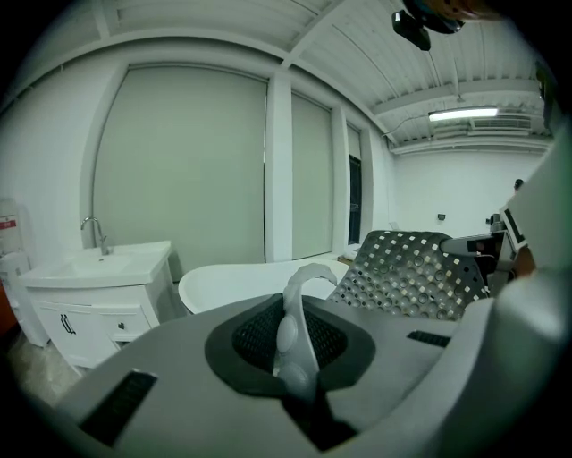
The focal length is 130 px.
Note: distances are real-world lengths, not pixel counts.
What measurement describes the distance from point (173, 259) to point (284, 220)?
1.03 metres

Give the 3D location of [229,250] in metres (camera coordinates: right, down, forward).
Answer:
(-0.511, 0.201, 1.176)

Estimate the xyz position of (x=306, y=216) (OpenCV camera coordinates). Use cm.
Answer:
(24.4, -14.1, 157.0)

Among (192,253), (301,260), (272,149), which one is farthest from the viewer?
(301,260)

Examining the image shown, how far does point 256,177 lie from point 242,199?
0.26 m

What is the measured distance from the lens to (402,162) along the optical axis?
259.7 centimetres

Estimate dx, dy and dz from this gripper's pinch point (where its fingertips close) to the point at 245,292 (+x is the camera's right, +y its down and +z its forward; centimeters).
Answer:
(-31.7, 43.6, 86.1)

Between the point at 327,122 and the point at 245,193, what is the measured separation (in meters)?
1.62

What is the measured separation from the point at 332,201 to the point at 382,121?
218.4cm

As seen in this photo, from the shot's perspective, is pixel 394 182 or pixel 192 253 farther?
pixel 394 182

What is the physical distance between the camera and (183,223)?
0.93 m

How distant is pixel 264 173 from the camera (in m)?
1.25

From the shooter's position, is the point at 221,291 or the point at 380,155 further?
the point at 380,155

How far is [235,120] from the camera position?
3.324 ft

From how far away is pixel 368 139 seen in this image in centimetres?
202.5

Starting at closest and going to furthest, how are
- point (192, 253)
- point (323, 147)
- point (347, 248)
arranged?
point (192, 253), point (323, 147), point (347, 248)

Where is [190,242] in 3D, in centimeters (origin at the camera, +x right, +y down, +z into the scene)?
(-77.8, 11.5, 98.2)

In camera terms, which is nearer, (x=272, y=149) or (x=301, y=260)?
(x=272, y=149)

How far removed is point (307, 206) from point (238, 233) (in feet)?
2.78

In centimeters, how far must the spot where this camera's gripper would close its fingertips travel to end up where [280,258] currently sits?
121.3

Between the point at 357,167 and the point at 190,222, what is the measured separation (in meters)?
2.64

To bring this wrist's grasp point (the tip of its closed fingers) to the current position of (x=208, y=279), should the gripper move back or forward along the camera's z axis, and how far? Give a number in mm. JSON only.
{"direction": "forward", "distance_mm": 729}

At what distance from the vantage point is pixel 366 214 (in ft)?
7.53

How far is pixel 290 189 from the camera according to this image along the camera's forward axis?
1262 mm

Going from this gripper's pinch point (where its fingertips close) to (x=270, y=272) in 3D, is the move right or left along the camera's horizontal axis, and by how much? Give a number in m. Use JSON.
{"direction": "left", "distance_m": 0.137}

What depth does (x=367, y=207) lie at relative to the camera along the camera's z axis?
2265 mm

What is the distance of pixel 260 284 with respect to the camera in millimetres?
1056
